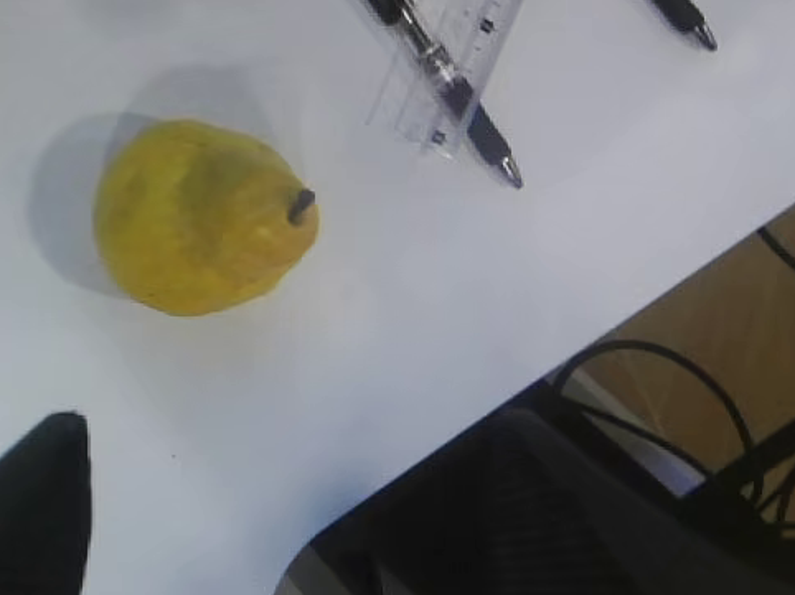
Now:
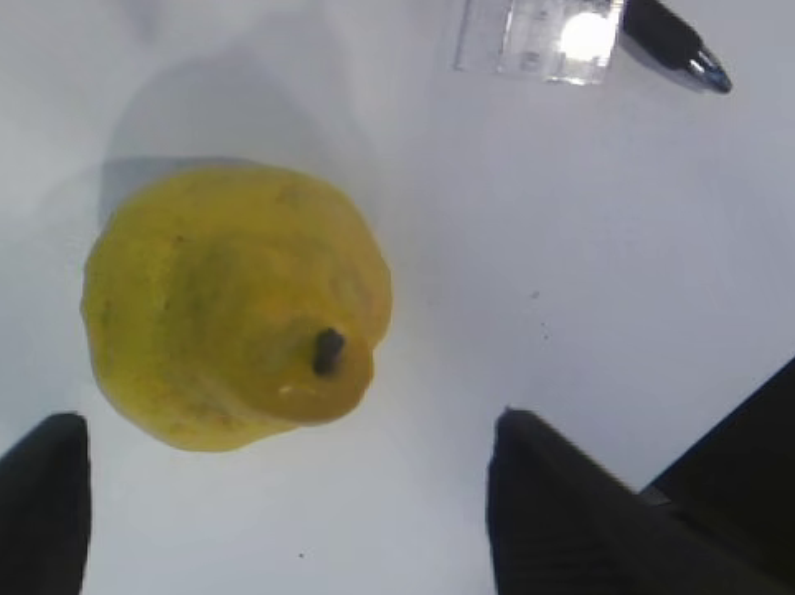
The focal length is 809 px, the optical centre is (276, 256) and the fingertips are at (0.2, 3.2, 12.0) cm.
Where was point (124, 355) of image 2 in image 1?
[143, 207]
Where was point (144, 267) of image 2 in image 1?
[172, 155]
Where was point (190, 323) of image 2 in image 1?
[206, 184]
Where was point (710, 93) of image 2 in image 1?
[509, 187]
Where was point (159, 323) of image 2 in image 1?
[177, 187]
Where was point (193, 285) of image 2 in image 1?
[211, 165]
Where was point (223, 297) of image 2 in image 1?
[235, 170]
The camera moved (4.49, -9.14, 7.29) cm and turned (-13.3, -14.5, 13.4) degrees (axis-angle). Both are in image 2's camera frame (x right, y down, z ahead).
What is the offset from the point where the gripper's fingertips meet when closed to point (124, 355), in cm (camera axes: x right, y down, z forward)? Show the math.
Same point in image 1: (143, 207)
Lens distortion: small
With the camera's turn undone = (143, 207) rotated by (13.3, 14.5, -13.4) degrees = (317, 24)
Parallax in y = 24 - 355 = -331 px
Pixels from centre = 24 - 256 = -232 px
Depth = (focal length * move down - pixels from centre * move ahead) / parallax = (809 * (-9.14) - (-232) * 7.29) / (-331) = (-7394.26 - (-1691.28)) / (-331) = -5702.98 / (-331) = 17.2 cm
Right of the camera = (x - centre x) * depth / focal length = (124 - 276) * 17.2 / 809 = -3.2 cm
Down from the camera = (y - centre y) * depth / focal length = (355 - 256) * 17.2 / 809 = 2.1 cm
From the fingertips = (right, down, depth) - fingertips = (-3.2, 2.1, 17.2) - (0.2, 3.2, 12.0) = (-3.4, -1.1, 5.2) cm
Is that point where the fingertips would close? no
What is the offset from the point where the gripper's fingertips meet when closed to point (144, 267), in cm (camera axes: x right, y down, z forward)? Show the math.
Same point in image 1: (172, 155)
Lens distortion: small
With the camera's turn undone = (172, 155) rotated by (13.3, 14.5, -13.4) degrees = (332, -39)
Parallax in y = -39 - 267 = -306 px
Pixels from centre = -39 - 256 = -295 px
Depth = (focal length * move down - pixels from centre * move ahead) / parallax = (809 * (-9.14) - (-295) * 7.29) / (-306) = (-7394.26 - (-2150.55)) / (-306) = -5243.71 / (-306) = 17.1 cm
Right of the camera = (x - centre x) * depth / focal length = (144 - 276) * 17.1 / 809 = -2.8 cm
Down from the camera = (y - centre y) * depth / focal length = (267 - 256) * 17.1 / 809 = 0.2 cm
From the fingertips = (right, down, depth) - fingertips = (-2.8, 0.2, 17.1) - (0.2, 3.2, 12.0) = (-3.0, -3.0, 5.1) cm
Is that point where the fingertips would close? no
